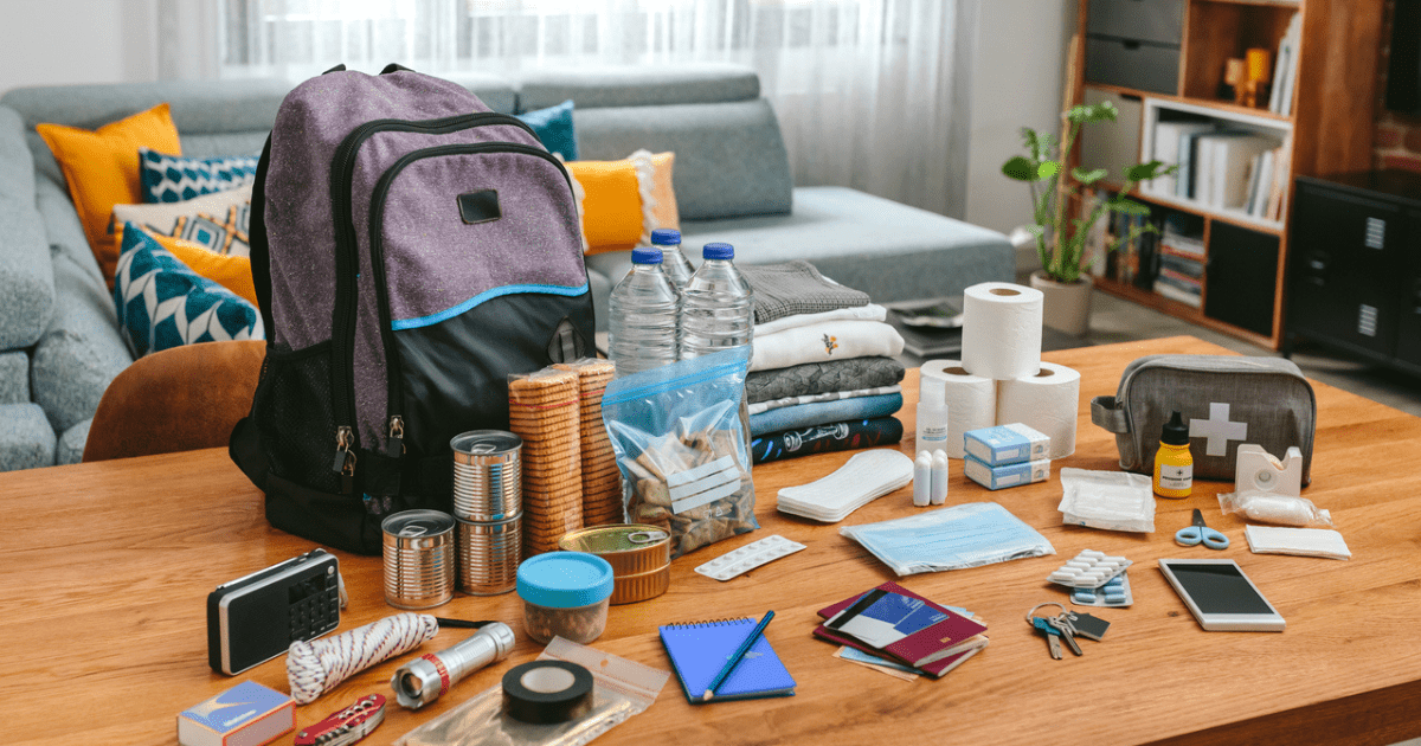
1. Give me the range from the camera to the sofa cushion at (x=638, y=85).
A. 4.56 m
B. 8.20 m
A
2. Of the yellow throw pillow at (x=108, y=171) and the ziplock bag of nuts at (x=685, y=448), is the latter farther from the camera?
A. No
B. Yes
A
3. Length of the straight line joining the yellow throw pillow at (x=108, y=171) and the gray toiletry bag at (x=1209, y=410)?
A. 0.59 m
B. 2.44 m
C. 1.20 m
B
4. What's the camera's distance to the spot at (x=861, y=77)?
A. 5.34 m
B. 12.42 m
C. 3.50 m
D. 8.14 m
A
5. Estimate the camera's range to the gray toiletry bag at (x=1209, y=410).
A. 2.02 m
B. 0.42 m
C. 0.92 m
A
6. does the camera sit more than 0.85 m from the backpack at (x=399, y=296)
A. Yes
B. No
A
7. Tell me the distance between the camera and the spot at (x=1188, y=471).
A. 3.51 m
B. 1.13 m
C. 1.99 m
C
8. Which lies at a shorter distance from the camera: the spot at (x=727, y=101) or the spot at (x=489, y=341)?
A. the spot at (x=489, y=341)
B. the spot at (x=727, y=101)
A
